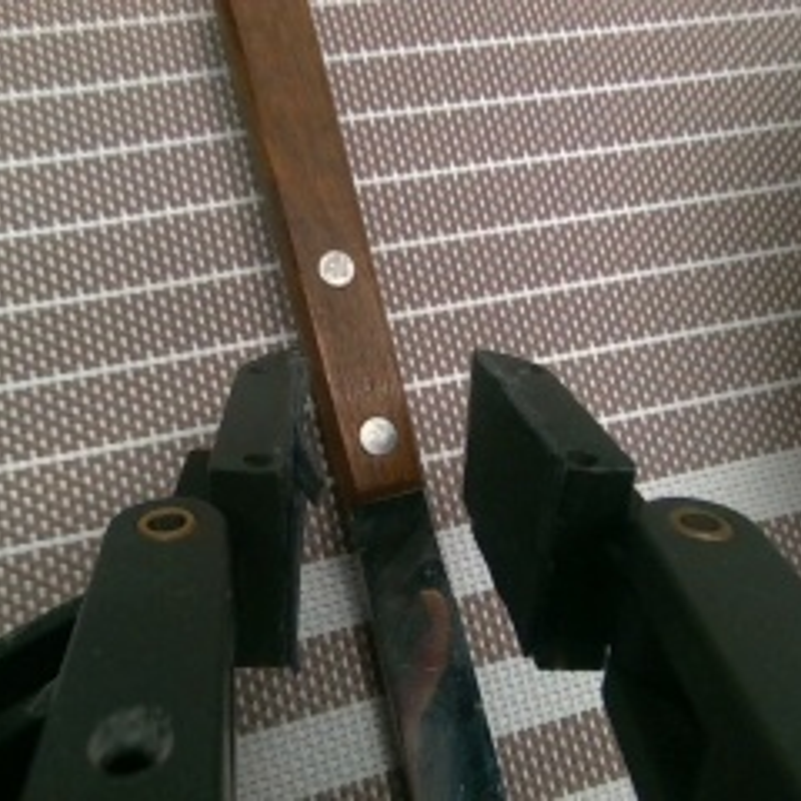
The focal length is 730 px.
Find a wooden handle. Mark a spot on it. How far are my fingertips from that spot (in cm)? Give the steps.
Where the fingertips would meet: at (378, 413), depth ≈ 11.2 cm
Wooden handle: at (272, 41), depth ≈ 11.8 cm
Ahead = object depth − fingertip depth = 11.8 − 11.2 = 0.6 cm
Right of the fingertips ≈ -1.7 cm
Down from the fingertips ≈ -6.1 cm
Distance = √(ahead² + right² + down²) = √(0.6² + (-1.7)² + (-6.1)²) = 6.4 cm
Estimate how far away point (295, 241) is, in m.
0.106
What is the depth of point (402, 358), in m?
0.128
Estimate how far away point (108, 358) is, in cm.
12.1
